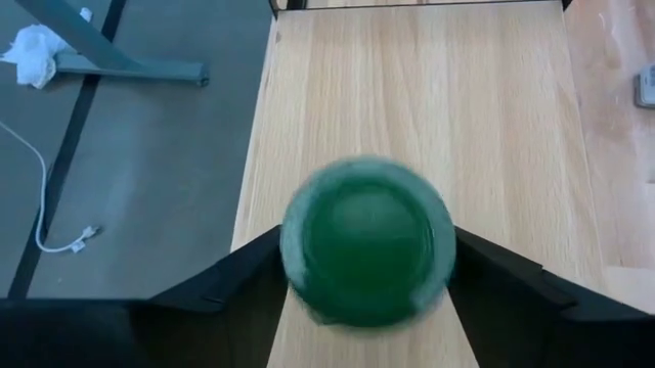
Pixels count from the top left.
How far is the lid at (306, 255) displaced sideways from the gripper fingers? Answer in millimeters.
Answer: 16 to the left
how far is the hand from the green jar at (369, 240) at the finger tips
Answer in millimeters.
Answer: 30
